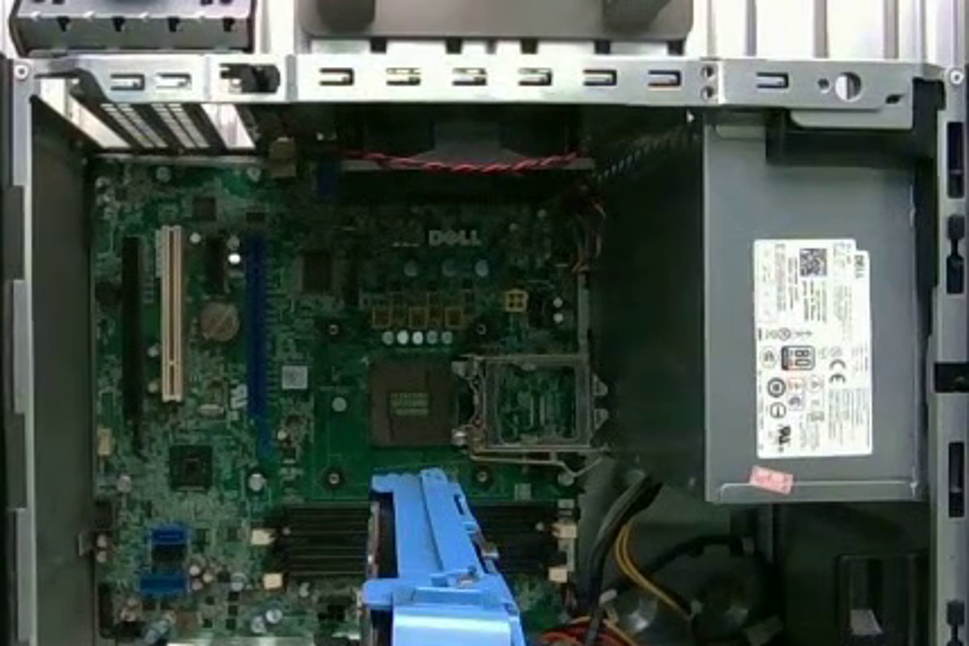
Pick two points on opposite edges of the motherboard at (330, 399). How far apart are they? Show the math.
Real size ≈ 24.5 cm
Endpoints: (99, 401), (596, 397)
Apparent size = √((596 - 99)² + (401 - 397)²) = 497 px
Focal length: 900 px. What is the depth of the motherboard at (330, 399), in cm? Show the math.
Depth = focal length · real size / apparent size = 900 · 24.5 / 497 = 44.4 cm
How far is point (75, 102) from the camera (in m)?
0.37
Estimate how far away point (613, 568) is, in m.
0.47
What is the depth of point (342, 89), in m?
0.29
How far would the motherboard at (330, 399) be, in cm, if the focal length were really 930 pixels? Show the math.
Depth = focal length · real size / apparent size = 930 · 24.5 / 497 = 45.8 cm
